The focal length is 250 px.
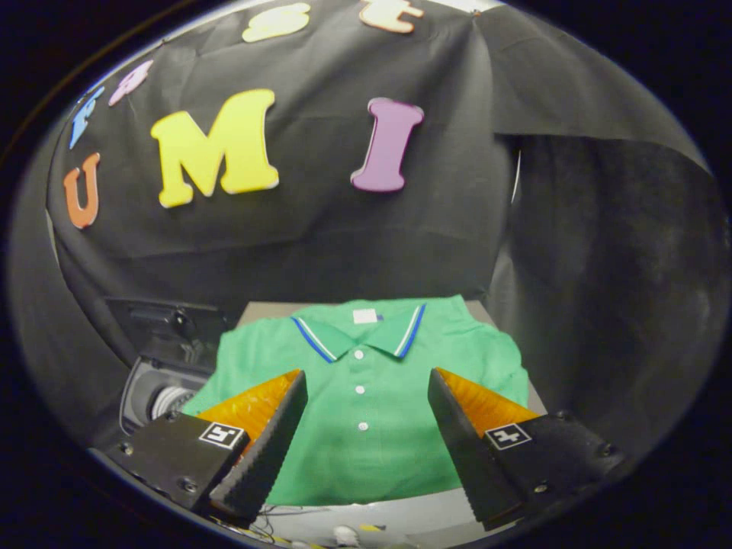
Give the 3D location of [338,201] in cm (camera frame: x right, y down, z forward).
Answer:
(-7.2, -22.1, 63.2)

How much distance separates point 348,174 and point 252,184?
0.246 meters

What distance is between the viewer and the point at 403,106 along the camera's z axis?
1.564 ft

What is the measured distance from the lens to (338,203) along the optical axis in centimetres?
63.5

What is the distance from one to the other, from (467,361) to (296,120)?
648 millimetres

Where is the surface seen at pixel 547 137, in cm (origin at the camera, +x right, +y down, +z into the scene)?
(41.4, -37.4, 37.4)

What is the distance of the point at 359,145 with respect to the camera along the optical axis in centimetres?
54.0

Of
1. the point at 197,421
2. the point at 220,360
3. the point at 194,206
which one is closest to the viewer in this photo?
the point at 197,421

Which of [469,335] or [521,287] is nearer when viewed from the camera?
[469,335]

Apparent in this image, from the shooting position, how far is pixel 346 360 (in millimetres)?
254

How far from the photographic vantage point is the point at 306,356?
25.6 cm

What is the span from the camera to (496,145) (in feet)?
1.652

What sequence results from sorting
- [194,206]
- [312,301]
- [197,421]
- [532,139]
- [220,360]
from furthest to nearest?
1. [312,301]
2. [194,206]
3. [532,139]
4. [220,360]
5. [197,421]

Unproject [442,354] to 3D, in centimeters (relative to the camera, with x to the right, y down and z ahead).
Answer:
(8.6, 10.2, 25.7)

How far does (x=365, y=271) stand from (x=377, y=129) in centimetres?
46.5

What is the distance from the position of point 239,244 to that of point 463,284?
2.213 ft

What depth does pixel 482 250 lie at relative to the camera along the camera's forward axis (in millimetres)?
659

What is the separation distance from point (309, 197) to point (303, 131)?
202mm

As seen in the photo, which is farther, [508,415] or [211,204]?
[211,204]

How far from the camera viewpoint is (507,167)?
531mm

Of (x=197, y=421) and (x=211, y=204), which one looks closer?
(x=197, y=421)

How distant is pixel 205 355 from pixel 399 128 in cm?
74.6

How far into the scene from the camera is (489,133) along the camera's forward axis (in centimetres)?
48.8
